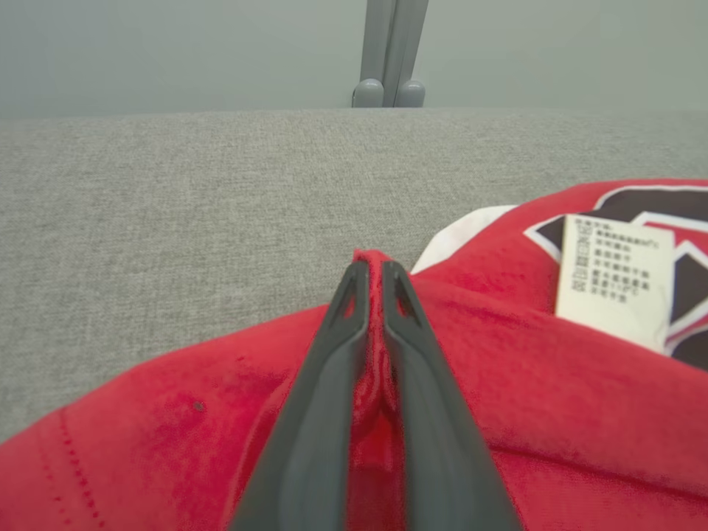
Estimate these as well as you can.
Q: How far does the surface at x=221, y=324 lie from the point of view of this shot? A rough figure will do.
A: ~0.12 m
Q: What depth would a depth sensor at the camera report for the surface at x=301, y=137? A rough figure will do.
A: ~0.19 m
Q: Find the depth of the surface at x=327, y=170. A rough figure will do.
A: ~0.17 m
